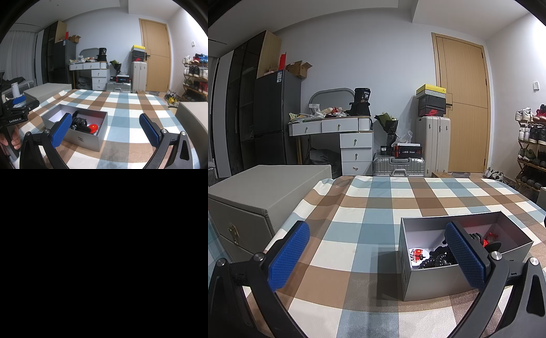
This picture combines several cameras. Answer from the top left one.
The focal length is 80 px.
Not the pixel distance, the real one: how far is the white desk near (96, 70) from the open grey box near (83, 139)? Reply in plain English. Straight line: 1.61 m.
What is the depth value of the wooden door near (156, 54)? Reply in plain English. Estimated at 1.66 m.
Estimate depth: the open grey box near (83, 139). Reply in plain English. Maybe 0.14 m.
Which of the white desk near (96, 70) and the spot at pixel (59, 140) is at the greater distance from the camera? Reply in plain English. The white desk near (96, 70) lies farther out.
